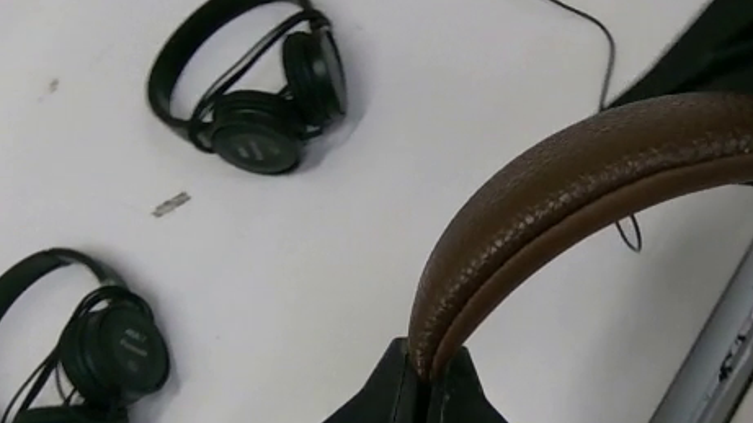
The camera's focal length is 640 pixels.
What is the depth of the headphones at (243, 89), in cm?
46.5
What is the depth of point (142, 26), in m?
0.543
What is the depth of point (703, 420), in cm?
41.2
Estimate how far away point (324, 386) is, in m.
0.447
